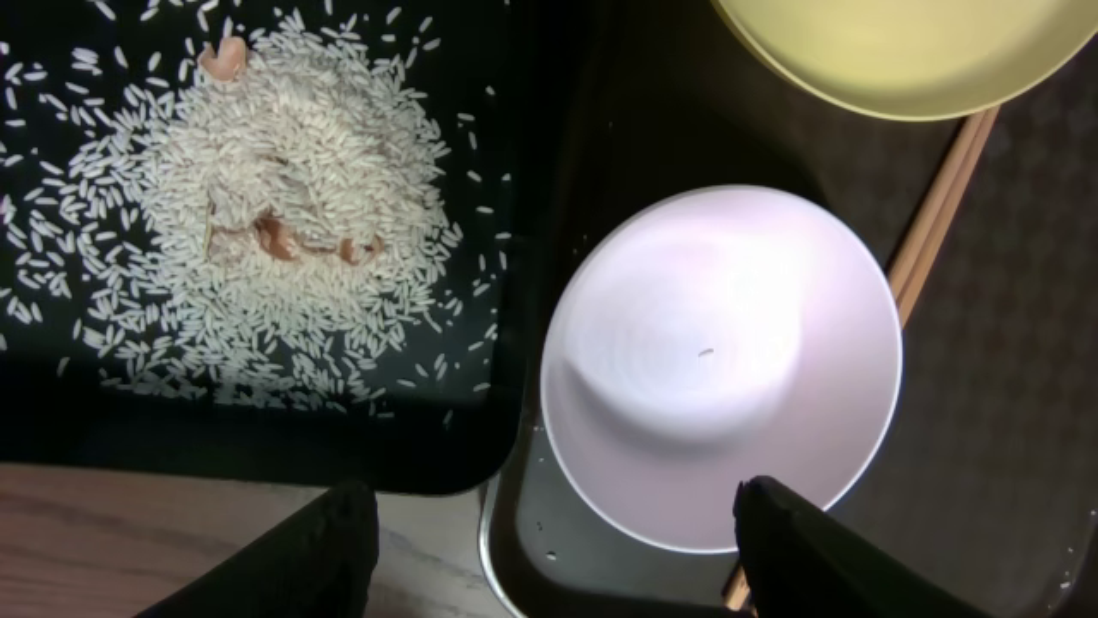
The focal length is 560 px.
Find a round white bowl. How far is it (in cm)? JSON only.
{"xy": [723, 354], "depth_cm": 22.1}
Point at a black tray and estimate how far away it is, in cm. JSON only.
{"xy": [71, 423], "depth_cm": 18.3}
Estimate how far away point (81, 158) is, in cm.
18.5
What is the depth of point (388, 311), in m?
0.206
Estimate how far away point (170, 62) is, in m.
0.184
